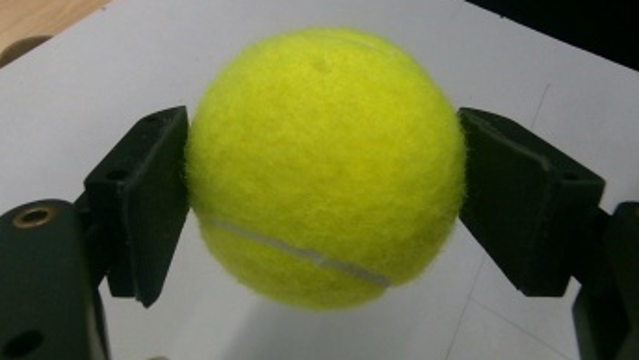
The depth of point (26,182) exceeds that of the tennis ball near (324,166) by 11.3 centimeters.
The depth of point (301,6) exceeds that of point (233,242) by 22.1 centimeters.
The depth of point (99,115) exceeds that of point (539,177) by 14.5 centimeters.
In the real scene, point (301,6) and the tennis ball near (324,166) are separated by 26.7 centimeters, point to point.
The distance between the lens and point (333,247) is 8.9 centimeters.
